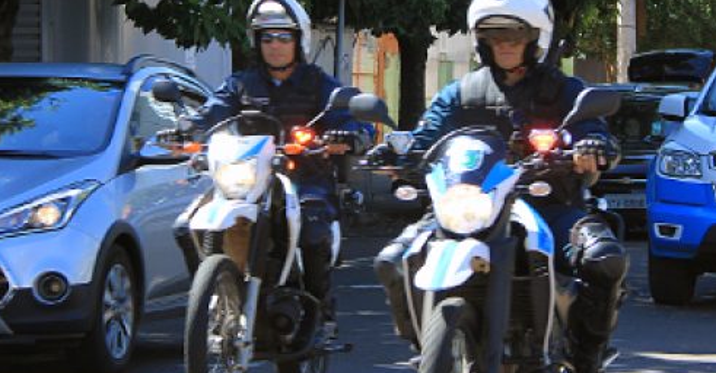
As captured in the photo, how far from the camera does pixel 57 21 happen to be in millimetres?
27551

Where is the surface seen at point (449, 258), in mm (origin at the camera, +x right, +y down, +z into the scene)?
(291, 229, 7451)

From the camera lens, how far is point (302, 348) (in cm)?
1038

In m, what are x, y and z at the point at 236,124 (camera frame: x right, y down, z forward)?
(-0.53, -0.27, 10.28)

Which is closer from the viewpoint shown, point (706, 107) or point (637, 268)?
point (706, 107)

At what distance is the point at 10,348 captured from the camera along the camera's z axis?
1327cm

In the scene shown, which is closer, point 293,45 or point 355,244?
point 293,45

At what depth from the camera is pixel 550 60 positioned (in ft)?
28.4

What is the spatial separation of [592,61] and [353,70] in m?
13.5

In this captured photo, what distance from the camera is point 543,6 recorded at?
838 centimetres

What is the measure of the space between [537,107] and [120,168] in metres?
4.06

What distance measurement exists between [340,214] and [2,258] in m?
1.68

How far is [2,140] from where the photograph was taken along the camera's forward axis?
12370 millimetres

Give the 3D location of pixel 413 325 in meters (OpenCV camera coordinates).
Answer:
(0.19, 0.47, 7.88)

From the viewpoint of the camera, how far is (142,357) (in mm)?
12947

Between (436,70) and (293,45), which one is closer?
(293,45)

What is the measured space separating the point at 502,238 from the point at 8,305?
428 cm

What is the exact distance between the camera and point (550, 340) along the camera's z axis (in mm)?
7916

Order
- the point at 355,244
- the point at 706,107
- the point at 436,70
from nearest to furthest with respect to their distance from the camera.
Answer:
the point at 706,107
the point at 355,244
the point at 436,70

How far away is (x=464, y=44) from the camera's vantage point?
174ft

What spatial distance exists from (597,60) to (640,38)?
2692mm

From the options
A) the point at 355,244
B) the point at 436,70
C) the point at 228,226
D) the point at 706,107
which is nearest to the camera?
the point at 228,226

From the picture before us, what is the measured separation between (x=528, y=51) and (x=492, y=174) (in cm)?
102
